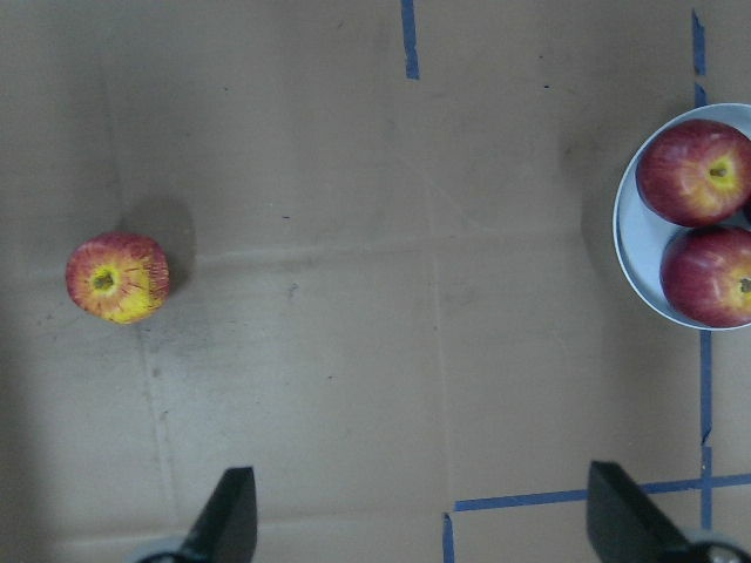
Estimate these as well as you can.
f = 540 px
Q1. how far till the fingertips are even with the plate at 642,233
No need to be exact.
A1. ~30 centimetres.

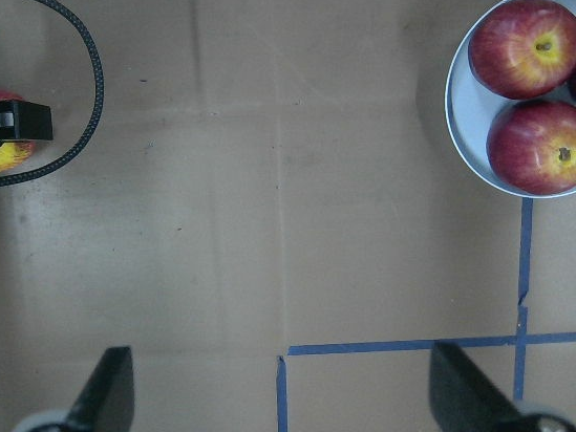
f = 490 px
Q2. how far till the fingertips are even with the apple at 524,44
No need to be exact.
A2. ~22 centimetres.

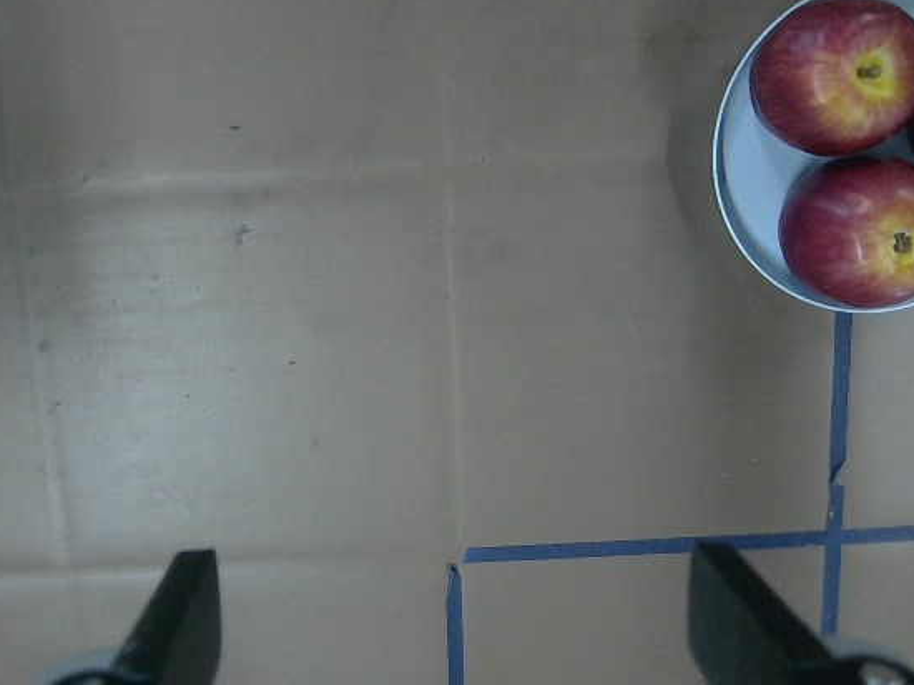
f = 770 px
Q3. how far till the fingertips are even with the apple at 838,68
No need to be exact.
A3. ~22 centimetres.

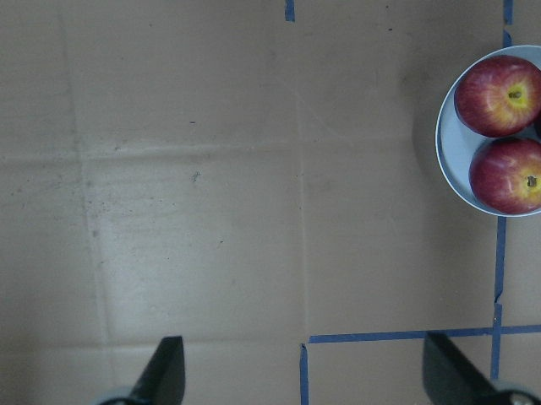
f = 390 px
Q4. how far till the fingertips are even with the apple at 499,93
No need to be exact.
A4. ~22 centimetres.

